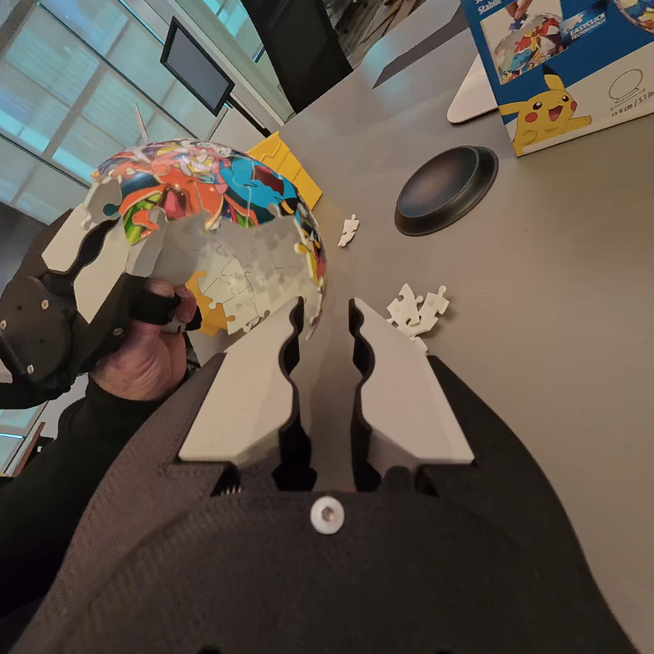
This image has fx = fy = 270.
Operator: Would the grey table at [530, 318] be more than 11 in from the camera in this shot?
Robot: no
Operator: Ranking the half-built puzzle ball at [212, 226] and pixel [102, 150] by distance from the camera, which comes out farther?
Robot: pixel [102, 150]
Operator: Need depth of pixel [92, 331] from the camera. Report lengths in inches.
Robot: 6.5 in
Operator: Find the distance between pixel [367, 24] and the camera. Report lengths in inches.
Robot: 136.5 in
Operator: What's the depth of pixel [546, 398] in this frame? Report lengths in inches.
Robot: 5.2 in
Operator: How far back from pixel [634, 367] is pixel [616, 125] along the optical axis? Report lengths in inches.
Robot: 1.9 in
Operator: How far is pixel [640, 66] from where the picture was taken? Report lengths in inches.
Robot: 5.4 in
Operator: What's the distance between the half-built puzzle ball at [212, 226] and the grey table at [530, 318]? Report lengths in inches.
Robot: 6.6 in
